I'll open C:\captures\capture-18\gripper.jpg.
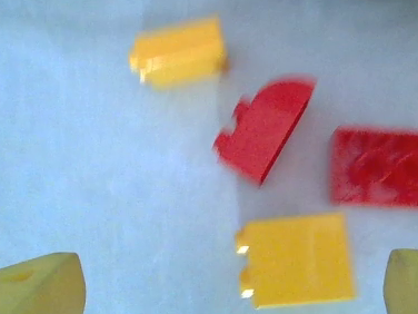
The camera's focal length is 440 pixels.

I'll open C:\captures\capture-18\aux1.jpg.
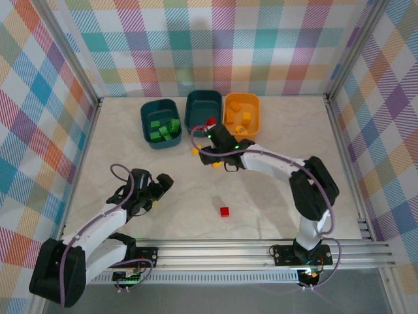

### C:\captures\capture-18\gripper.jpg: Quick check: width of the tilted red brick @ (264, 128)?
~2.5 centimetres

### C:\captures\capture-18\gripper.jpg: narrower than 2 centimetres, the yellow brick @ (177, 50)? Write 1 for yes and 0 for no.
0

